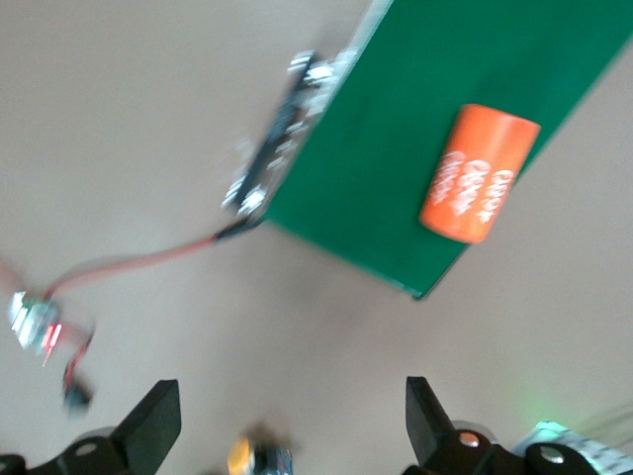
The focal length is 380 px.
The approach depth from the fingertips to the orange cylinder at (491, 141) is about 0.086m.
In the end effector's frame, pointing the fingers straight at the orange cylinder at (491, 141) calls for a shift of 0.118m right and 0.119m up.
